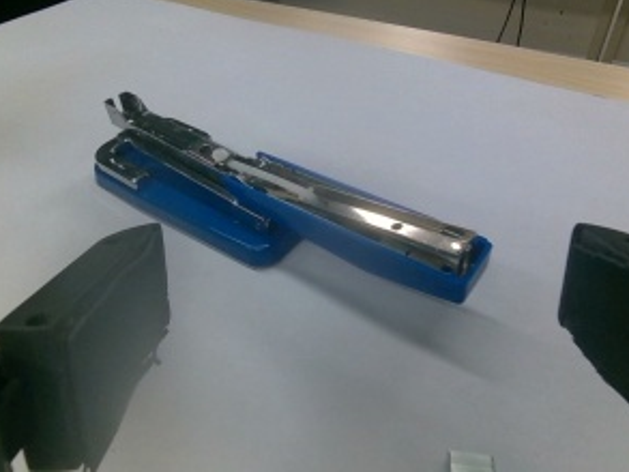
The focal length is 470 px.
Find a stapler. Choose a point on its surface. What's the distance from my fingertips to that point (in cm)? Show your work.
Where the fingertips would meet: at (358, 240), depth ≈ 11.2 cm
Stapler: at (254, 204), depth ≈ 20.3 cm
Ahead = object depth - fingertip depth = 20.3 - 11.2 = 9.1 cm
Right of the fingertips ≈ -3.8 cm
Down from the fingertips ≈ -1.0 cm
Distance = sqrt(ahead^2 + right^2 + down^2) = sqrt(9.1^2 + (-3.8)^2 + (-1.0)^2) = 9.9 cm
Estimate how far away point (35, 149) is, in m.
0.29
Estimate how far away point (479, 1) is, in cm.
130.4
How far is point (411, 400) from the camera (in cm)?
15.7
